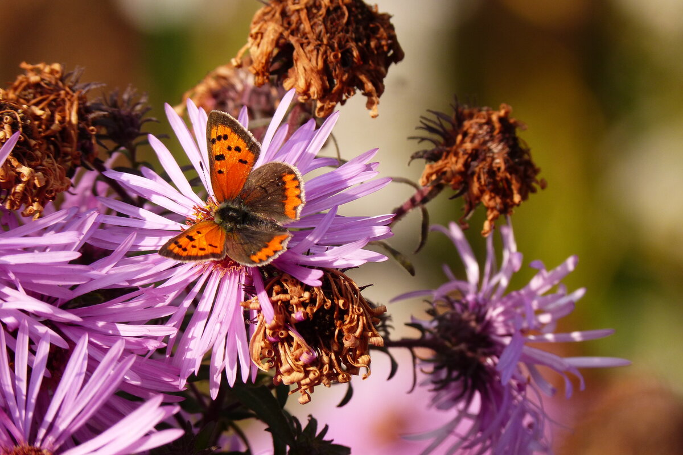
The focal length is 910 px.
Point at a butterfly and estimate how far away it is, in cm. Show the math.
Location: (241, 202)
Opposite edges: (230, 257), (250, 133)
Size in the image = sqrt((250 - 230)^2 + (257 - 133)^2) = 126 px
Actual size ≈ 1.7 cm
Depth = focal length * actual size / size in the image = 910 * 1.7 / 126 = 12.3 cm
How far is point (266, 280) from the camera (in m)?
0.117
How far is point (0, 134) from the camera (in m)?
0.114
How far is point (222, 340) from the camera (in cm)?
11.6
